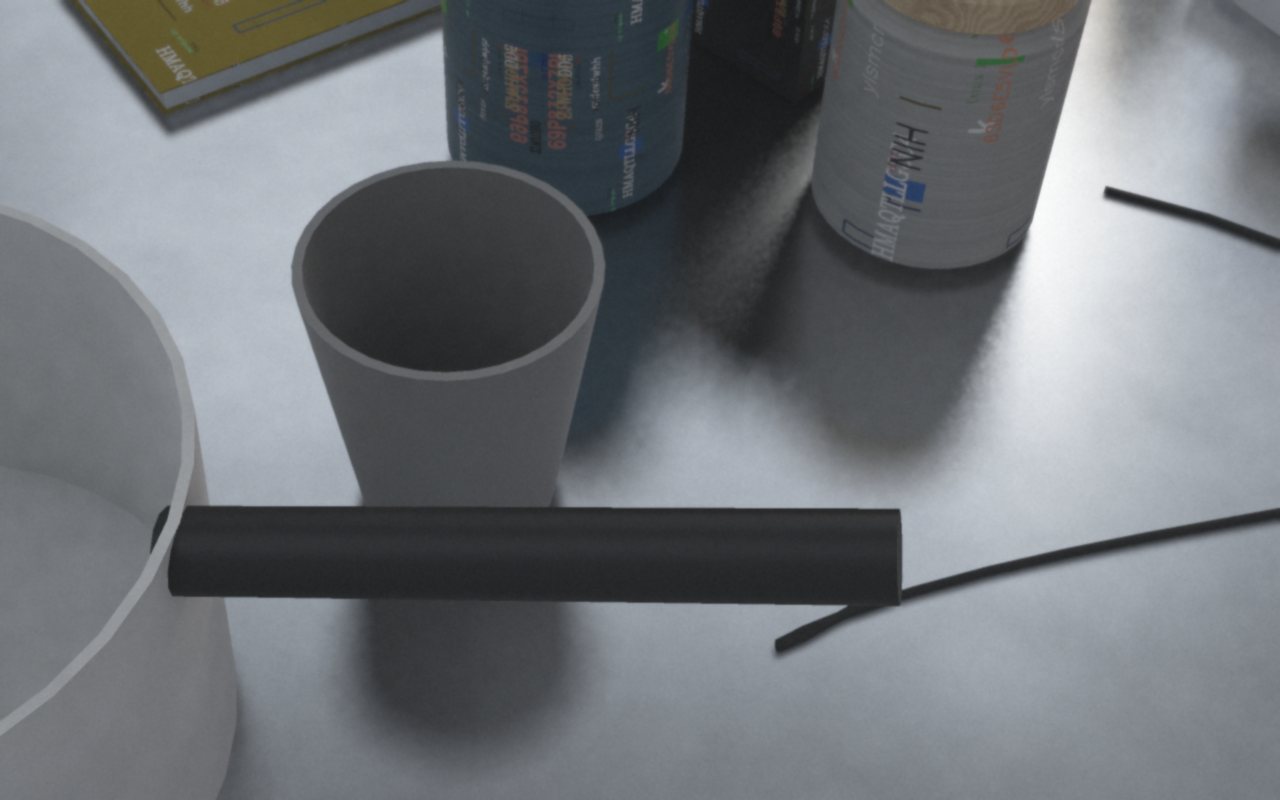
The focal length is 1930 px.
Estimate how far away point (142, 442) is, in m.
0.551
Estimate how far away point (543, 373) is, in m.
0.525
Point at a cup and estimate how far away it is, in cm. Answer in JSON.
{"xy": [451, 307], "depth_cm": 59.9}
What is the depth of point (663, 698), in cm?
55.9
